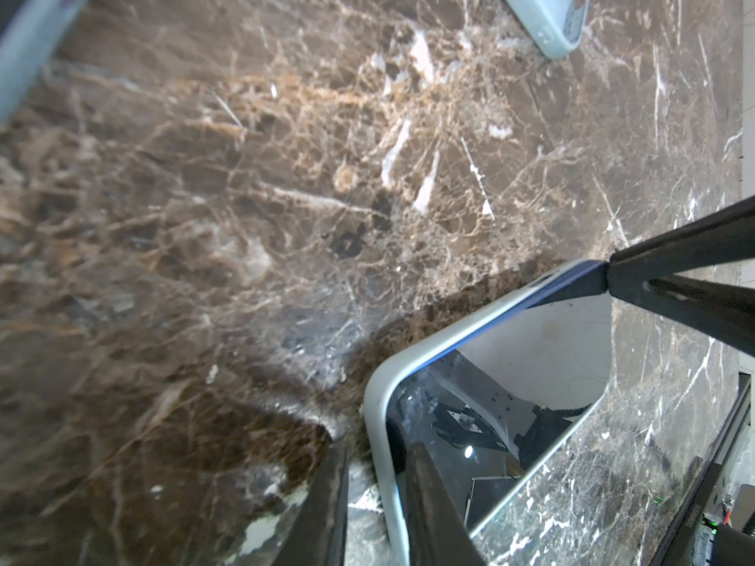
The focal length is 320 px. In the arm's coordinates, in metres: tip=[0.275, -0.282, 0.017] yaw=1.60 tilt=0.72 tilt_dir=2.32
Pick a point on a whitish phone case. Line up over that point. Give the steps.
Whitish phone case: at (380, 392)
Going straight down, the gripper lands at: (373, 466)
Offset right in the image: about 0.003 m
Offset up in the image: about 0.020 m
Image right, in the arm's axes = (cos(yaw), sin(yaw)) = (cos(1.60), sin(1.60)) = (-0.029, 1.000)
Image up, in the arm's axes = (-sin(yaw), cos(yaw)) = (-1.000, -0.029)
Move = offset right * image right + offset up * image up = 0.003 * (-0.029, 1.000) + 0.020 * (-1.000, -0.029) = (-0.020, 0.002) m
Target = tip + move = (0.275, -0.282) + (-0.020, 0.002) = (0.255, -0.280) m
Distance to move = sqrt((-0.020)^2 + 0.002^2) = 0.02010 m
Lined up before the move (within 0.02 m)? 0.02010 >= 0.02, so no
